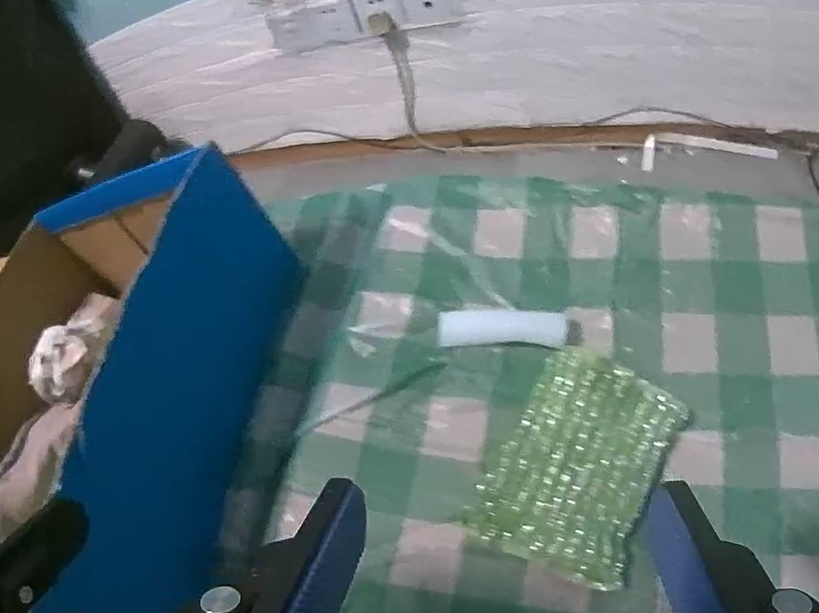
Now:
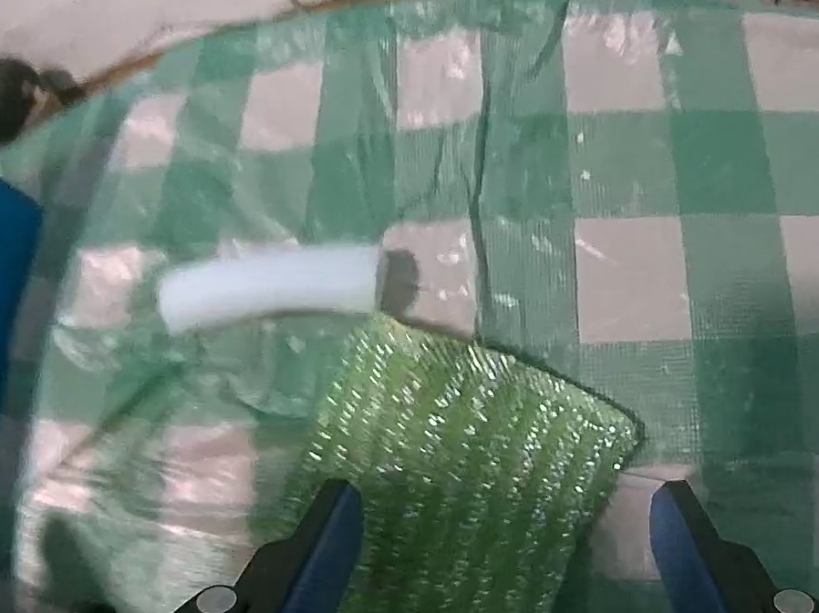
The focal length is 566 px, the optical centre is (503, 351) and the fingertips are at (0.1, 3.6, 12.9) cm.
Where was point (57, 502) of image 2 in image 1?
[341, 434]
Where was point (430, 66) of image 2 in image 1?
[588, 224]
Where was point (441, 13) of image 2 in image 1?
[596, 194]
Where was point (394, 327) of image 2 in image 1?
[572, 355]
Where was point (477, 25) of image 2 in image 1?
[614, 204]
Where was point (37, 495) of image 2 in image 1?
[323, 430]
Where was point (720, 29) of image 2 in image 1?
[745, 215]
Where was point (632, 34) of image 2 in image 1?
[696, 216]
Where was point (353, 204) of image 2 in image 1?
[546, 293]
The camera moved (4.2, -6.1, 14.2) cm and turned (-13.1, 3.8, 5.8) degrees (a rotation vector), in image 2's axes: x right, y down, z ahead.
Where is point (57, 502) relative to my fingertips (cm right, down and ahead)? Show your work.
In image 1: (341, 434)
Lens distortion: too large to triangulate
Estimated depth: about 13.6 cm
Right of the camera: about -14.5 cm
Down from the camera: about 4.9 cm
Offset = (right, down, depth) - fingertips = (-14.5, 4.9, 13.6) - (0.1, 3.6, 12.9) = (-14.6, 1.3, 0.7) cm
If I closed now, would that point be between the fingertips? no
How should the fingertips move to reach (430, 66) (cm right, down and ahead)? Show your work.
In image 1: (588, 224)
Lens distortion: too large to triangulate
Estimated depth: about 16.5 cm
Right of the camera: about -2.4 cm
Down from the camera: about -9.2 cm
Offset = (right, down, depth) - fingertips = (-2.4, -9.2, 16.5) - (0.1, 3.6, 12.9) = (-2.5, -12.8, 3.6) cm
If I closed now, would that point be between the fingertips? no
